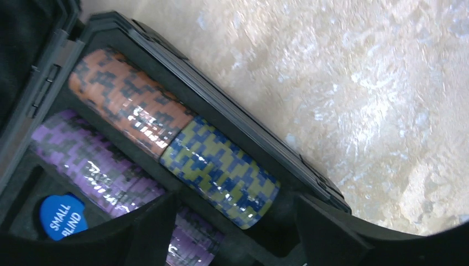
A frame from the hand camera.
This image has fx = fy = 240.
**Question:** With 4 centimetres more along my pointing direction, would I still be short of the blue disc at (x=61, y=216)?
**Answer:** no

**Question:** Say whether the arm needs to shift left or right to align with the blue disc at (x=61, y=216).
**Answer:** left

